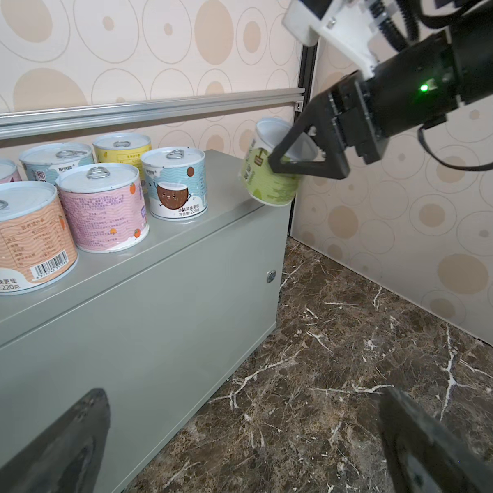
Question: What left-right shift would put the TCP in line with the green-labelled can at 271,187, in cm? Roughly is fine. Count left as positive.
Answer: -3

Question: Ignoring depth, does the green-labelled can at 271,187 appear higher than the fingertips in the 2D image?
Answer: yes

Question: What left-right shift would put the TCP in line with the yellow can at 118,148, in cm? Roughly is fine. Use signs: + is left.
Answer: 16

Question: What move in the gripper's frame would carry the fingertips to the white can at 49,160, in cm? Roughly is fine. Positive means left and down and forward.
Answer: 21, -3, 26

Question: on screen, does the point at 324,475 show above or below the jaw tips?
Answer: below

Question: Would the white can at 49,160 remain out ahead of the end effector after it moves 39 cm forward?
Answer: no

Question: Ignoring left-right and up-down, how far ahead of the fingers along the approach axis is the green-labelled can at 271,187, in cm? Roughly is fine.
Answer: 24

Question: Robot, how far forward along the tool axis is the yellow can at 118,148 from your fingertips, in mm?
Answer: 305

